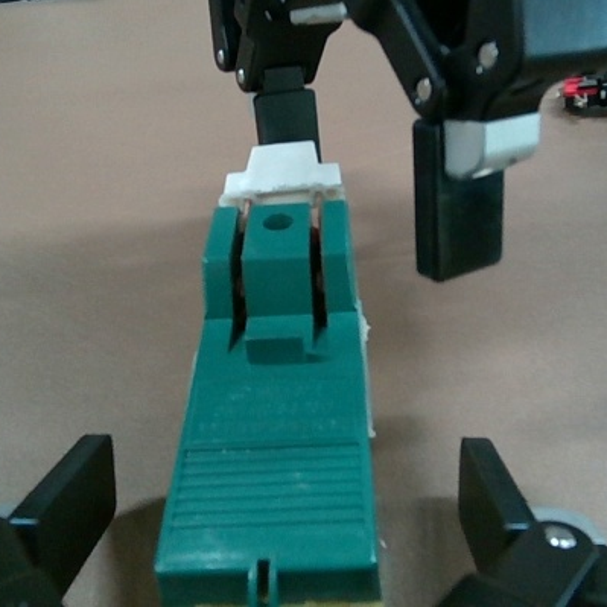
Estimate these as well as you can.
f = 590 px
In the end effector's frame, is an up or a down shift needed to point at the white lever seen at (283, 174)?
The gripper should go up.
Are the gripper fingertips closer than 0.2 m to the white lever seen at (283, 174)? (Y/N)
Y
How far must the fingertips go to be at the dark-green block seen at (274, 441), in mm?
42 mm, roughly.
